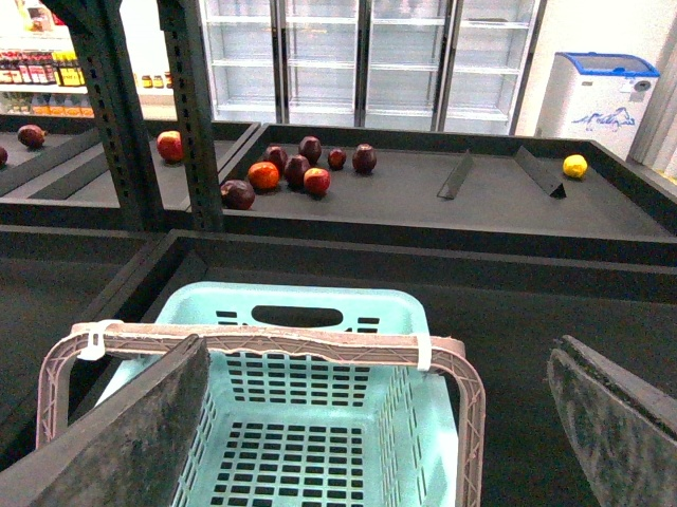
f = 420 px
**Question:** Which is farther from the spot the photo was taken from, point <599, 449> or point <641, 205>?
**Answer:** Point <641, 205>

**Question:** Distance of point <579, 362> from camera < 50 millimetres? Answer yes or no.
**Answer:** No

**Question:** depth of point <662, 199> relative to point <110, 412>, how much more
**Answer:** Roughly 1018 millimetres

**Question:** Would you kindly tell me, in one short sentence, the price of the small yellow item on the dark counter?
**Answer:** I'm afraid I can't tell its price from the photo.

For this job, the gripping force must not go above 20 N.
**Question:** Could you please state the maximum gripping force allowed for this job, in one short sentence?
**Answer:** The maximum gripping force allowed is 20 N.

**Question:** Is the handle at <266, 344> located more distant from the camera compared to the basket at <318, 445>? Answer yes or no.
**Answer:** No

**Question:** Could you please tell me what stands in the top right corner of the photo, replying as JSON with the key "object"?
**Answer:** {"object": "white chest freezer with a blue top"}

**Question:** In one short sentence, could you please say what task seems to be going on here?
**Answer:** The gripper seems to be lined up to grasp or carry a shopping basket in a store.

